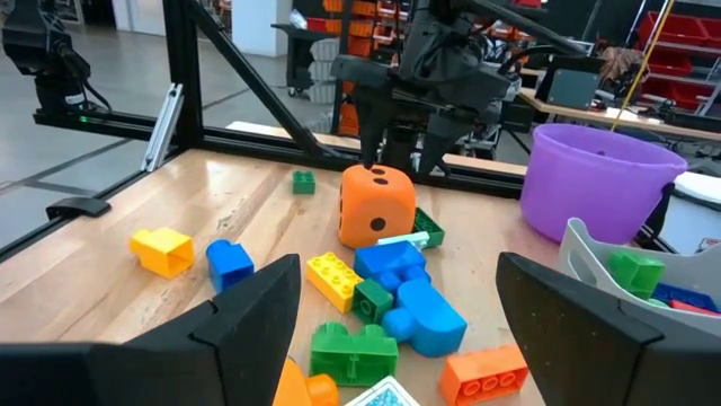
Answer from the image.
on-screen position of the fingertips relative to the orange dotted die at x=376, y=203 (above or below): Below.
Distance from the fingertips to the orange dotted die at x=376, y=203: 29cm.
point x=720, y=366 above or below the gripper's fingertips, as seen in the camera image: Below.
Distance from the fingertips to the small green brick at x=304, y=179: 44cm.
